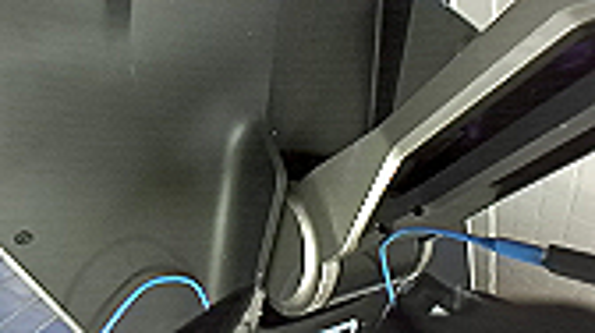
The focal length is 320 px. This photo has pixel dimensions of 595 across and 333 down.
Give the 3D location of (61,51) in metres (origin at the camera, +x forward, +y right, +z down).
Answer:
(0.203, -0.149, -0.080)

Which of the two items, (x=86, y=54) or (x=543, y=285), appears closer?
(x=86, y=54)

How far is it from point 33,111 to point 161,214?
0.110 meters

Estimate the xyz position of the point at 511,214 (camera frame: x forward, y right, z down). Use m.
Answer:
(1.218, 0.846, 0.150)

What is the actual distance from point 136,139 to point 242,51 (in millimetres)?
115

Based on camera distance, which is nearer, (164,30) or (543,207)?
(164,30)

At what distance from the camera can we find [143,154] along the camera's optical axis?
24.4cm

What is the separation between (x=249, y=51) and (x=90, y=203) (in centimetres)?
17.6

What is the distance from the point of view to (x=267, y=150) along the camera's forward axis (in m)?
0.278

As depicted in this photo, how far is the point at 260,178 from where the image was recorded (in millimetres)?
279

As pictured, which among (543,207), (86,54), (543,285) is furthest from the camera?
(543,285)

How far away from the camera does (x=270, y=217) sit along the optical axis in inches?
10.97

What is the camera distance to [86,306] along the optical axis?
0.240 metres

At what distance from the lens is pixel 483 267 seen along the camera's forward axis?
1.625m

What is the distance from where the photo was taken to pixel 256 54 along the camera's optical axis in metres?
0.281

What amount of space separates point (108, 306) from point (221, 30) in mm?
240

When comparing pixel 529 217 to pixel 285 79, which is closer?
pixel 285 79

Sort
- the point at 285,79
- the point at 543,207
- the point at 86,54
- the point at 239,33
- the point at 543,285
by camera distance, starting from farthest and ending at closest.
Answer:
the point at 543,285 → the point at 543,207 → the point at 285,79 → the point at 239,33 → the point at 86,54

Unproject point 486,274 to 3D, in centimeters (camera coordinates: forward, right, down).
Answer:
(164.6, 101.3, 51.8)

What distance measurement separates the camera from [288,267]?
0.932 ft

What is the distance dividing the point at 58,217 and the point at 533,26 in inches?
12.30

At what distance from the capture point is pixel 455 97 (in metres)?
0.192

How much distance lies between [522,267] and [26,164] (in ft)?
5.615
